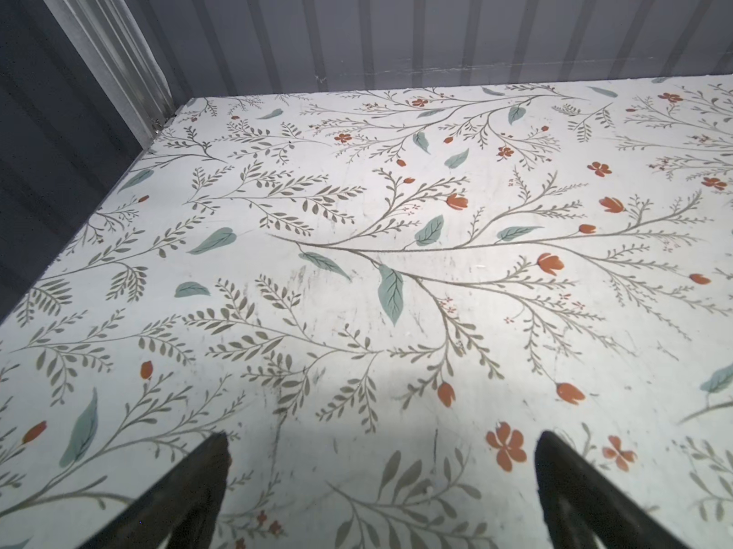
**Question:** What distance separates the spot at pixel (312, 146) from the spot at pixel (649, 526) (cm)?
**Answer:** Roughly 29.3 cm.

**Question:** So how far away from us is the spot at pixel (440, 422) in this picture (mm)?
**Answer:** Looks like 139 mm.

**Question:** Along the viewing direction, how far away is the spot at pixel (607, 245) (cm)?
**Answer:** It's roughly 18.7 cm from the lens.

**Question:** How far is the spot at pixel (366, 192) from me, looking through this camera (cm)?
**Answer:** Around 23.8 cm.

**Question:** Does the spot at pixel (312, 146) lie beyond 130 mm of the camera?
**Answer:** Yes.

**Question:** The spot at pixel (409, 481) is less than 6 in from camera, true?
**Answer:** Yes.

